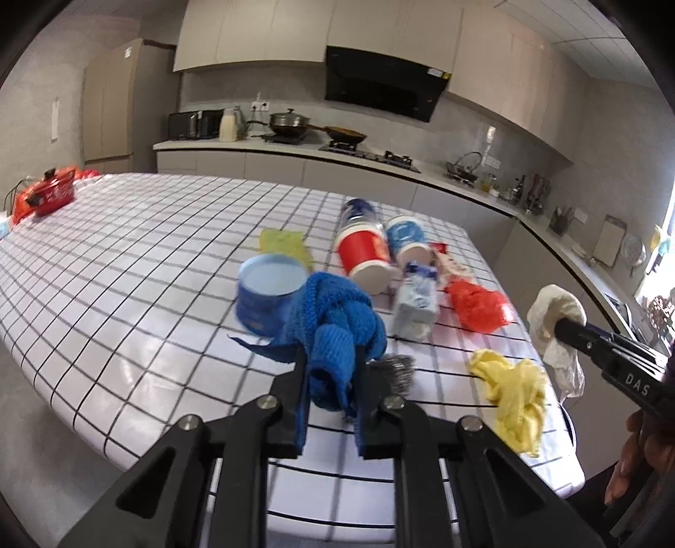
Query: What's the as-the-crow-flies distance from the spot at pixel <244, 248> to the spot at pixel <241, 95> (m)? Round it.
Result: It's about 2.24 metres.
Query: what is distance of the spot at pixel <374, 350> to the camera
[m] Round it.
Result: Around 0.12 metres.
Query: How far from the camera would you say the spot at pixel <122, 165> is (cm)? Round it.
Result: About 142 centimetres from the camera.
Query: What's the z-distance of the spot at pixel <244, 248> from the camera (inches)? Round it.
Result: It's about 14 inches away.
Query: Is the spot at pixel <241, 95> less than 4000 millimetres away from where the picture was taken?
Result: Yes
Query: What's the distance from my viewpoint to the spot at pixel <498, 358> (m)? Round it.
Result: It's roughly 0.24 metres from the lens.
